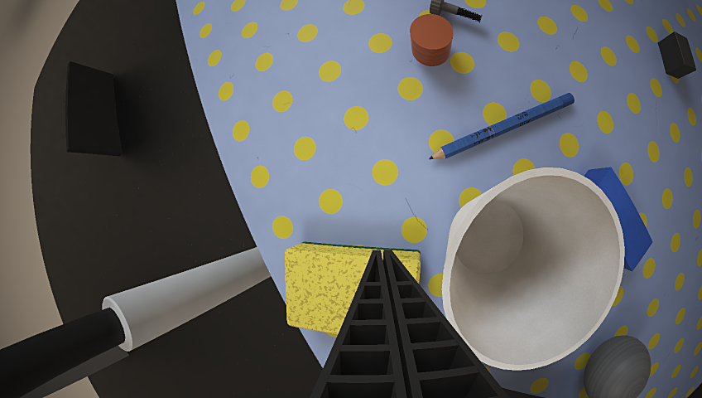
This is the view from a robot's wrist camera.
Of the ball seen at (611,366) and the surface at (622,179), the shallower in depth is the ball seen at (611,366).
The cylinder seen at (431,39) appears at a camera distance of 6.6 inches.
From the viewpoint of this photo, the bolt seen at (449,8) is 7.0 inches away.
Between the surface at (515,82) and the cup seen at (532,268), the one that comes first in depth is the cup seen at (532,268).
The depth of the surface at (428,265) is 7.9 inches.
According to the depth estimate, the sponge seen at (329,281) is 7.3 inches from the camera.
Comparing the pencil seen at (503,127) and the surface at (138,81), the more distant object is the surface at (138,81).
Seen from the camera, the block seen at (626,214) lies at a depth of 5.2 inches.
